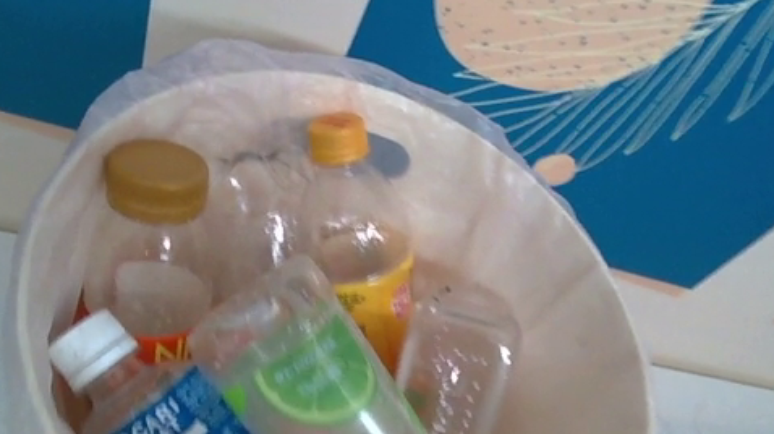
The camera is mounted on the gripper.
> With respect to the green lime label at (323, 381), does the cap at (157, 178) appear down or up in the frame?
up
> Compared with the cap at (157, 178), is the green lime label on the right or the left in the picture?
right
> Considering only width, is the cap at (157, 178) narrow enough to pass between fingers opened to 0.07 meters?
yep
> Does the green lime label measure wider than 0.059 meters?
nope
